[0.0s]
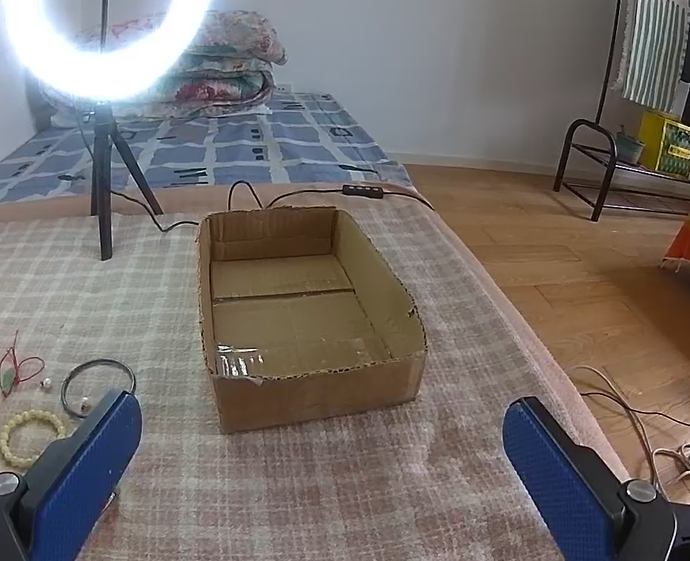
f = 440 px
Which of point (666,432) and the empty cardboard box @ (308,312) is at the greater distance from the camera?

Point (666,432) is the farther one.

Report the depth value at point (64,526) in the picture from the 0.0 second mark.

Around 2.4 inches.

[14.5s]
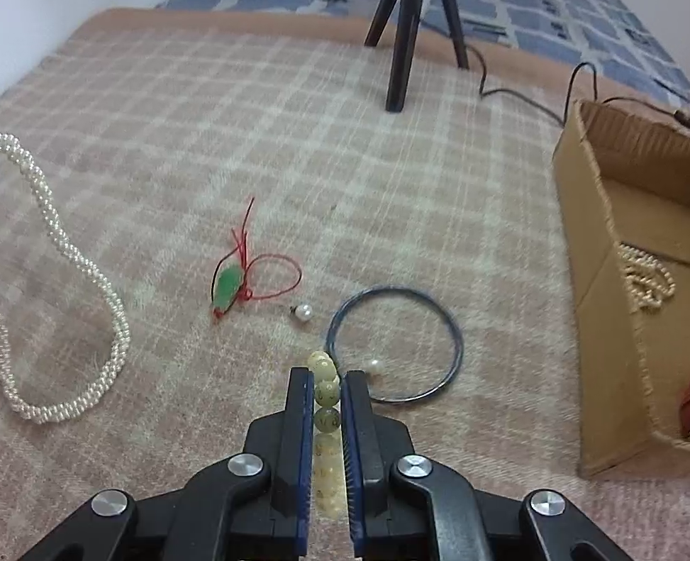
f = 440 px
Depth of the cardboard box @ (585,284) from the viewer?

Its depth is about 8.9 inches.

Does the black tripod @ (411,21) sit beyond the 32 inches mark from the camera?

no

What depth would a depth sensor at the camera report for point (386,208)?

Depth: 11.2 inches.

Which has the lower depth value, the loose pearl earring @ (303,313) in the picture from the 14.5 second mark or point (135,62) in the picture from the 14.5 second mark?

The loose pearl earring @ (303,313) in the picture from the 14.5 second mark is in front.

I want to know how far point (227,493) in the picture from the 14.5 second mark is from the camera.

2.7 inches from the camera.

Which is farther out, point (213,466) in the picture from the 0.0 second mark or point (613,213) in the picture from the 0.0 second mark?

Point (613,213) in the picture from the 0.0 second mark is the more distant one.

